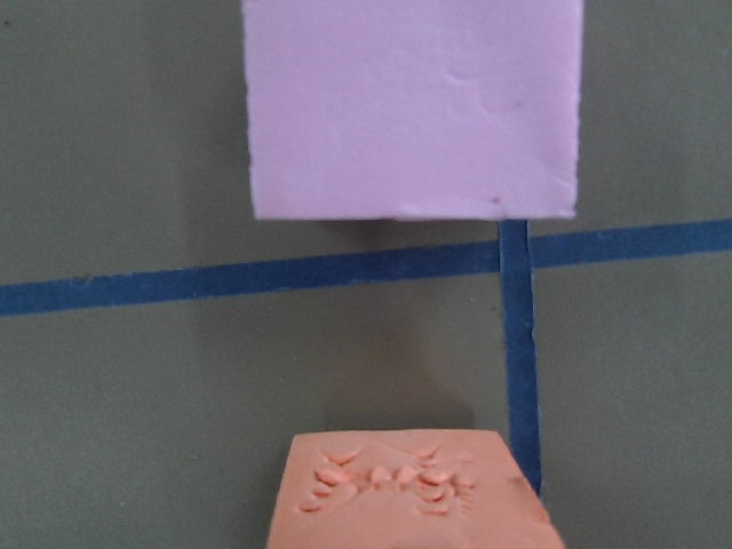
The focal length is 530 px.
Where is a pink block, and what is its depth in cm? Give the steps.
Pixel: (405, 109)
Edge pixels: (248, 109), (577, 109)
Size in pixels = 577 - 248 = 329 px
Real size ≈ 6.1 cm
Distance = focal length × real size / size in pixels = 530 × 6.1 / 329 = 9.8 cm
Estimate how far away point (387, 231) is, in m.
0.162
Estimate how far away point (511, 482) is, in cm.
12.6
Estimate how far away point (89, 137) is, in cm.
15.8
